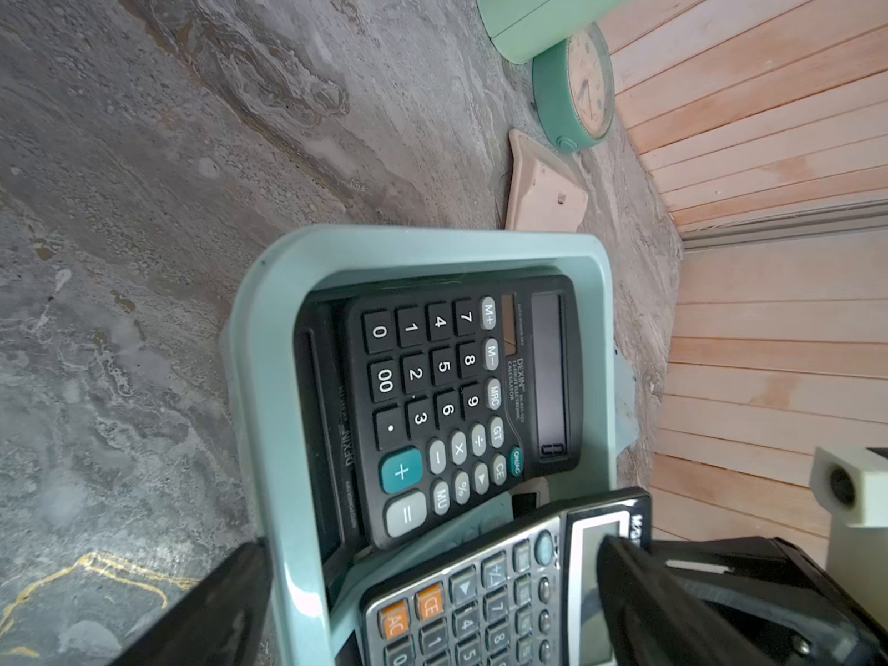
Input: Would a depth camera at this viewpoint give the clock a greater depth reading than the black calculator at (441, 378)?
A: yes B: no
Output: A
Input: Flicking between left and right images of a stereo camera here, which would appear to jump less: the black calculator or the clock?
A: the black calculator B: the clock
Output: B
